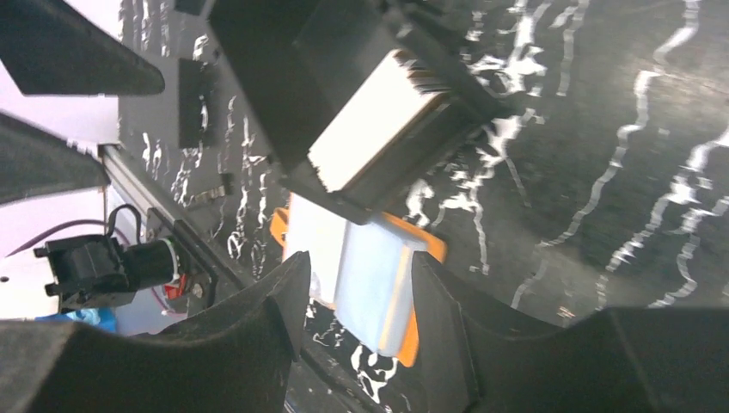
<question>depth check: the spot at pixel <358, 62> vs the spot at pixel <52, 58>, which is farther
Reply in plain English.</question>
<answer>Checking the spot at pixel <358, 62> against the spot at pixel <52, 58>, the farther from the camera turns out to be the spot at pixel <358, 62>.</answer>
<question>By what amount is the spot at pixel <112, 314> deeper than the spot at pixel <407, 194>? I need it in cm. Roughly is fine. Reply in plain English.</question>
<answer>Measured from the camera, the spot at pixel <112, 314> sits behind the spot at pixel <407, 194> by 52 centimetres.</answer>
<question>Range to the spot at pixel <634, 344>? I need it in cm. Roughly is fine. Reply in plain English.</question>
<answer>The estimated depth of the spot at pixel <634, 344> from the camera is 3 centimetres.</answer>
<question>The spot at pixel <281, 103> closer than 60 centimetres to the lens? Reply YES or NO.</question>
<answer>YES.</answer>
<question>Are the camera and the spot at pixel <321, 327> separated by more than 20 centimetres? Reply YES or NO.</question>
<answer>YES.</answer>
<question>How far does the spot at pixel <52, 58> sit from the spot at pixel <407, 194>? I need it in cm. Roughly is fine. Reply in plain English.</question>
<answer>The actual distance between the spot at pixel <407, 194> and the spot at pixel <52, 58> is close to 22 centimetres.</answer>
